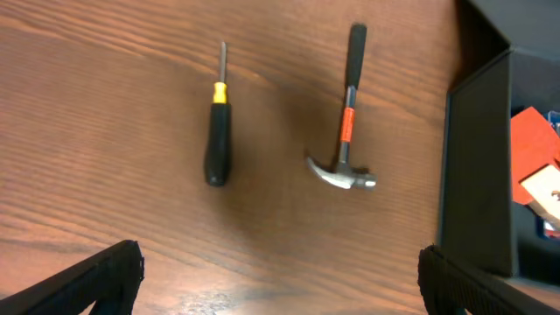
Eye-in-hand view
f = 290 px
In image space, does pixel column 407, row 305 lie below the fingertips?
Yes.
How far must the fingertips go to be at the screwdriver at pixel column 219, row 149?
Approximately 0.173 meters.
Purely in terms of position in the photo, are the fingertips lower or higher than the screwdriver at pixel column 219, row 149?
Lower.
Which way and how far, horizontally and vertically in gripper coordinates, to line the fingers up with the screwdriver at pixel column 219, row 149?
0.056 meters to the left and 0.032 meters down.
